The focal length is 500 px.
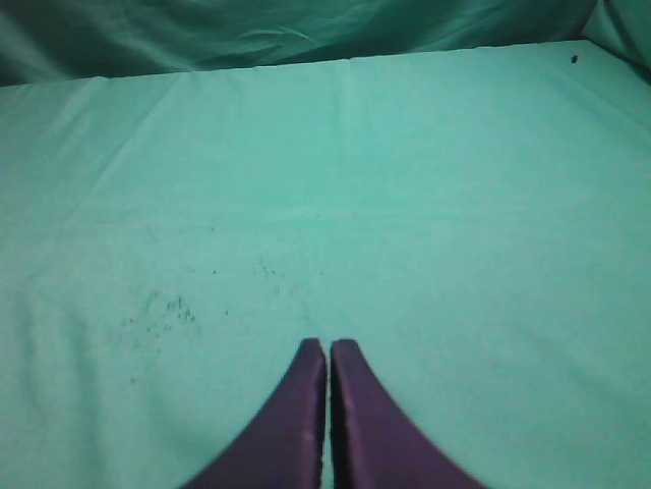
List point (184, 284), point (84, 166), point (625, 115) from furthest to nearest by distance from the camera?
point (84, 166), point (625, 115), point (184, 284)

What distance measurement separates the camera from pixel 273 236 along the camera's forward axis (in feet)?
1.251

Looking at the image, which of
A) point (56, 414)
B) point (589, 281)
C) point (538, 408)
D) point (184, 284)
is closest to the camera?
point (538, 408)

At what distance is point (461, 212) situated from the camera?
37.8 cm

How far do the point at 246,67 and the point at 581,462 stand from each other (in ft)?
2.160

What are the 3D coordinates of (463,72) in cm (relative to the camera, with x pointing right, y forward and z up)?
(15.8, 58.3, 17.8)

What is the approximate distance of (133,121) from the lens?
0.586 m

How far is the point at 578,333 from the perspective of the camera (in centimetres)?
28.0

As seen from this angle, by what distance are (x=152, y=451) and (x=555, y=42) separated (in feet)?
2.072

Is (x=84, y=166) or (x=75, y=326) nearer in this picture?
(x=75, y=326)

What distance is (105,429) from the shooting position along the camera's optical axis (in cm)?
26.6

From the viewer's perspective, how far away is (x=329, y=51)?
2.308 feet

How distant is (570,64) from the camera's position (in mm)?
567

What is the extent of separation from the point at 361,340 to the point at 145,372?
127mm

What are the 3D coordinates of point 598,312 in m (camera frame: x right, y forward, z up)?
(0.156, 0.289, -0.049)

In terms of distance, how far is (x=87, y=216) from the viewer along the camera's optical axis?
43.6cm

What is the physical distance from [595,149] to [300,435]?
428 millimetres

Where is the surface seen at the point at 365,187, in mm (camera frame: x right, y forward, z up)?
(32, 419, 32)

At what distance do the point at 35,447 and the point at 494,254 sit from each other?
0.292 m

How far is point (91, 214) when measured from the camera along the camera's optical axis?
0.439 metres

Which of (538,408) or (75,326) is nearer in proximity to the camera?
(538,408)

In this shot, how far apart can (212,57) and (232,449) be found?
2.430 ft
